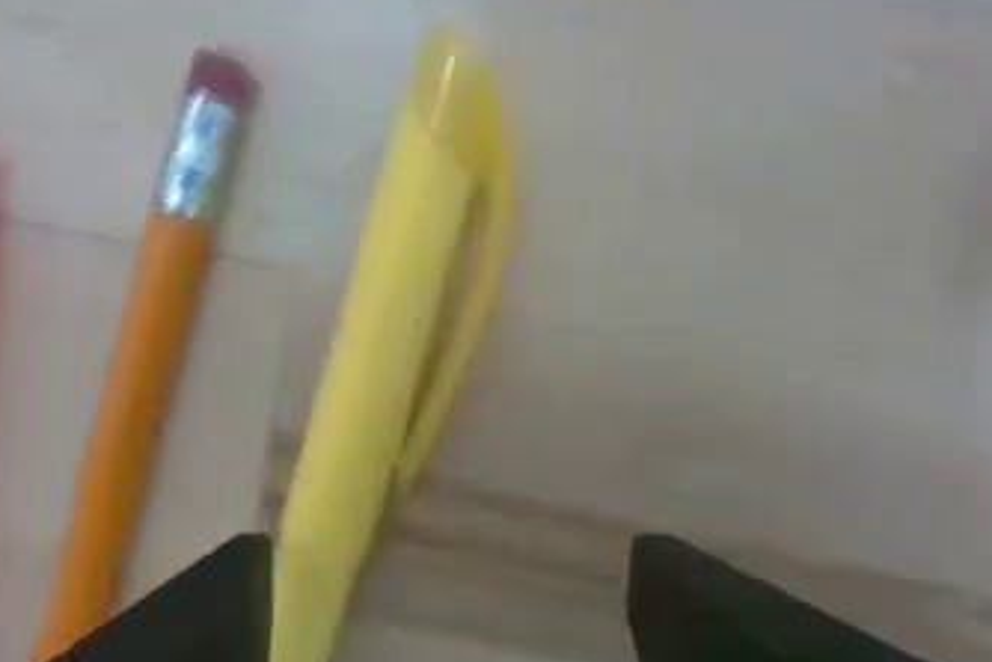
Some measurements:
1. In gripper coordinates, how is the yellow pen @ [375, 431] offset from the fingertips (inches)? Positive means right and down and forward.
(-0.3, -0.4, 0.7)
2. Let me know the depth of the orange pencil @ [138, 342]. Give it in inches.
5.0
3. Tell me the sideways offset of the orange pencil @ [138, 342] relative to the end effector. Give it in inches. Positive means right.
-1.6
4. Do the fingers need to come up or go down in the wrist cam's view to aim at the orange pencil @ [138, 342]?
up
